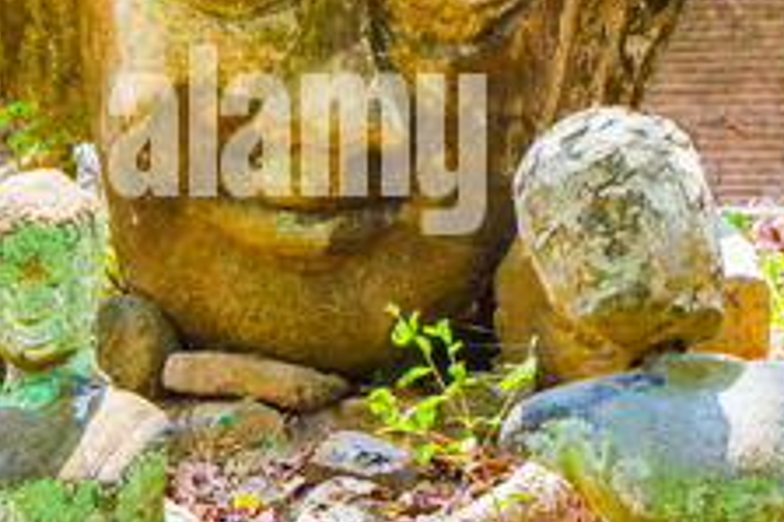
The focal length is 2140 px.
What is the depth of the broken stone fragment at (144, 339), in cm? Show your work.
Endpoints: (138, 294), (138, 394)
Real span ≈ 22.1 cm
Span in the image = 394 − 294 = 100 px
Distance = focal length × real span / span in the image = 2140 × 22.1 / 100 = 472.9 cm
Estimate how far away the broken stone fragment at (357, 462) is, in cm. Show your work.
Endpoints: (311, 451), (420, 469)
Real span ≈ 23.2 cm
Span in the image = √((420 − 311)² + (469 − 451)²) = 110 px
Distance = focal length × real span / span in the image = 2140 × 23.2 / 110 = 451.3 cm
